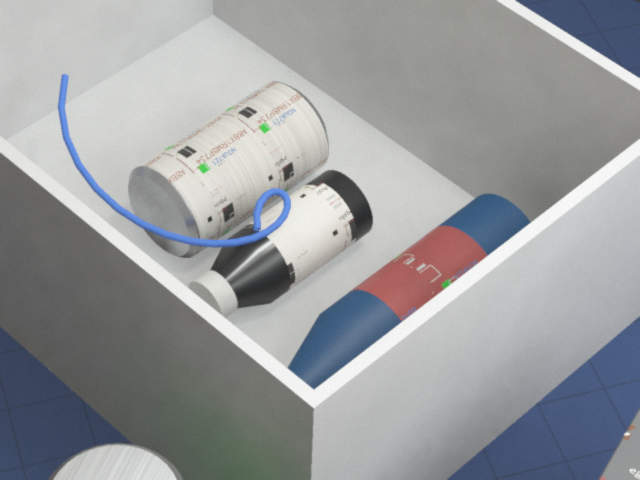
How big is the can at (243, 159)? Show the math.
Physical size ≈ 13.0 cm
Opposite edges: (147, 222), (318, 112)
Size in the image = √((318 - 147)² + (222 - 112)²) = 203 px
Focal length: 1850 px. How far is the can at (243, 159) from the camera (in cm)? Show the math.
Distance = focal length × physical size / size in the image = 1850 × 13.0 / 203 = 118.5 cm
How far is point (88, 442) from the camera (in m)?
1.077
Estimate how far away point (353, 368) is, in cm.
90.2
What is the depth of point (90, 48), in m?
1.254
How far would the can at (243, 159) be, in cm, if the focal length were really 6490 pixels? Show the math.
Distance = focal length × physical size / size in the image = 6490 × 13.0 / 203 = 415.6 cm
